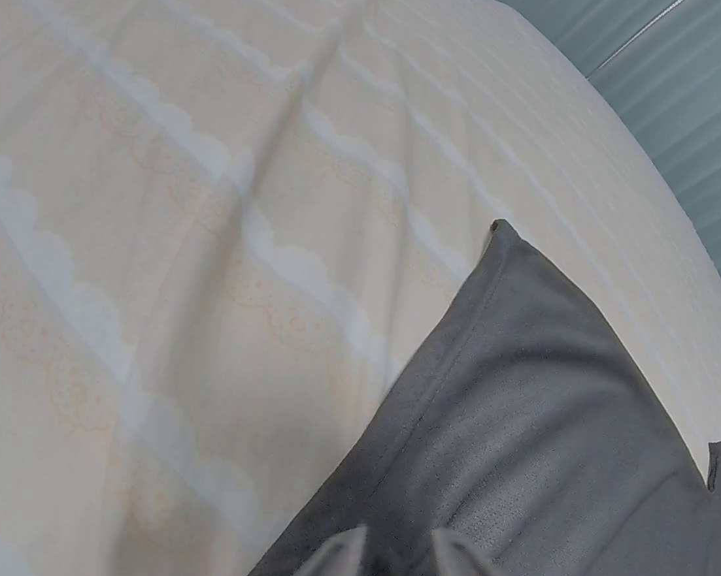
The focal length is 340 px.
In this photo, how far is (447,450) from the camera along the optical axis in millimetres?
121

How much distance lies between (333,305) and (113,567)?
11.9 cm

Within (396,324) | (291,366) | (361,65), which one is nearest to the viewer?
(291,366)

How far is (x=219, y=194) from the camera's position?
0.425 feet

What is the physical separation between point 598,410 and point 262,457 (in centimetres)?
19.0

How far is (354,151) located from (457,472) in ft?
0.558

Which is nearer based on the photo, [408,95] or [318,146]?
[318,146]

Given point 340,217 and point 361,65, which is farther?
point 361,65

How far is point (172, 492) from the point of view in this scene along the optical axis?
83mm

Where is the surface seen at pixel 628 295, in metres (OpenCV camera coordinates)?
(0.267, -0.005, 0.282)

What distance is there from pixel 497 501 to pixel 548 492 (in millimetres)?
35

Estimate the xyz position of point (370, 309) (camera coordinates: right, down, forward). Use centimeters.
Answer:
(0.4, 0.9, 14.5)

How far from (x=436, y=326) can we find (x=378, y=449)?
6.6 cm

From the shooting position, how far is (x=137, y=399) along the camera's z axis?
9.0 cm

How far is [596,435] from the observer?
0.157 m

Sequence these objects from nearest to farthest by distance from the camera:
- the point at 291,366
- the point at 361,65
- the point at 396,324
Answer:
the point at 291,366 → the point at 396,324 → the point at 361,65

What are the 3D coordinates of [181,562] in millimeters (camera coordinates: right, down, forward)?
(-56, 77, 73)

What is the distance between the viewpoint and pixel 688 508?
176mm

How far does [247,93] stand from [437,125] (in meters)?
0.136

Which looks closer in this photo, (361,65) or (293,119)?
(293,119)

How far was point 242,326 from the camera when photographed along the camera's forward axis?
0.390 feet

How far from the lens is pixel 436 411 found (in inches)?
5.06

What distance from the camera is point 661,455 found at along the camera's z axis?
18.3 cm
